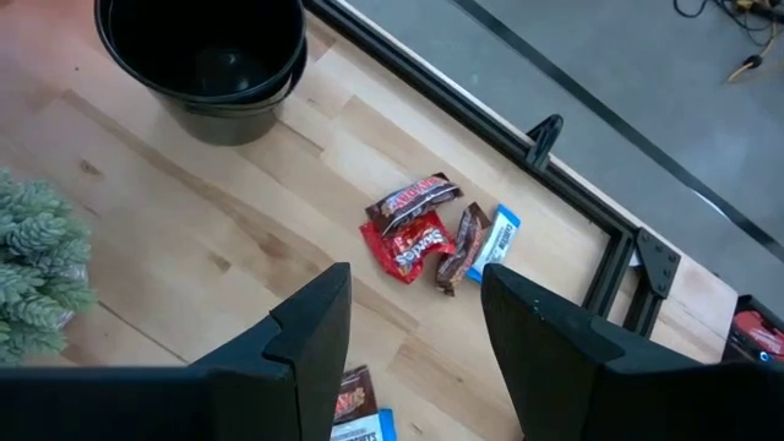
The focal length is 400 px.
To be in line with the small candy group at x=436, y=233, the fingertips should slide 4 cm right.
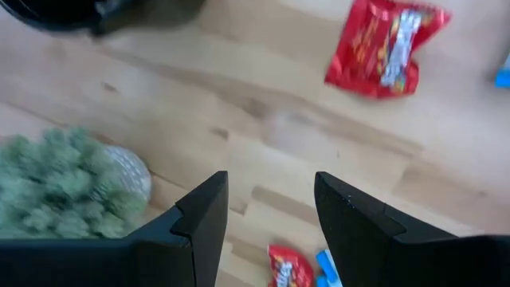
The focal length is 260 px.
To be in line with the red candy at x=384, y=48, the fingertips should slide 9 cm right.
